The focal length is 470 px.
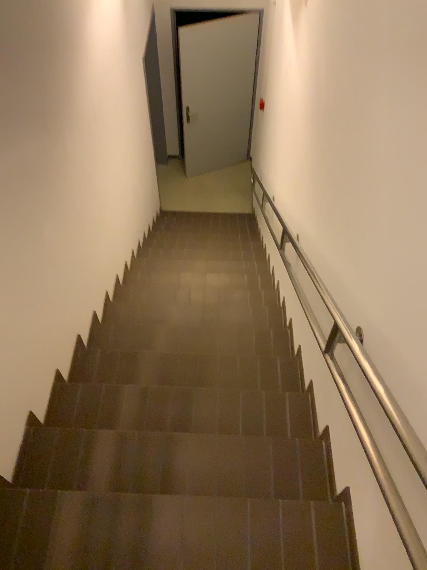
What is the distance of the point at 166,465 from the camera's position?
5.94 feet

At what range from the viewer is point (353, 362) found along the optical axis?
1.58 m

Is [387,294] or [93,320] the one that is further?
[93,320]

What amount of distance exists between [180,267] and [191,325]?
3.43ft

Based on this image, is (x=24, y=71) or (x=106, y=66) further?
(x=106, y=66)

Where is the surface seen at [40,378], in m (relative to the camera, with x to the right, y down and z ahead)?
(-0.71, 0.41, 1.94)

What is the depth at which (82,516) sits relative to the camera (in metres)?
1.54

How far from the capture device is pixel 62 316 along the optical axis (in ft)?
7.32

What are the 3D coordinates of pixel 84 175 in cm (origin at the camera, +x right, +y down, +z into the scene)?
(-69, -56, 255)

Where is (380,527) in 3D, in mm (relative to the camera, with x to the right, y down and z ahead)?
(451, 668, 1268)

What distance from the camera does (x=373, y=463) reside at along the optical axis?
42.3 inches

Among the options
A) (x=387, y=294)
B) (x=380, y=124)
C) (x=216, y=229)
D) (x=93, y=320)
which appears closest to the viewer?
(x=387, y=294)

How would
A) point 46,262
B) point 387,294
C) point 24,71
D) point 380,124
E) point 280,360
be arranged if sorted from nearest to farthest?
1. point 387,294
2. point 380,124
3. point 24,71
4. point 46,262
5. point 280,360

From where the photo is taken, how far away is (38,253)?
1915mm

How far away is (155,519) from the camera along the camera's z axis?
1536 millimetres

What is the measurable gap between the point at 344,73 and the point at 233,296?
6.21 ft

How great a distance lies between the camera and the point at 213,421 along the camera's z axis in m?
2.06

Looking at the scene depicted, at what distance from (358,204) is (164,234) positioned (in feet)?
11.2

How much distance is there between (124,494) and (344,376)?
847 millimetres

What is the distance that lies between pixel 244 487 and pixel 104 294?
171cm

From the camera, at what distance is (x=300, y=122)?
108 inches

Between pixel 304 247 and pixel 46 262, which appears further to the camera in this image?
pixel 304 247

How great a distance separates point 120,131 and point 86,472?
242 centimetres
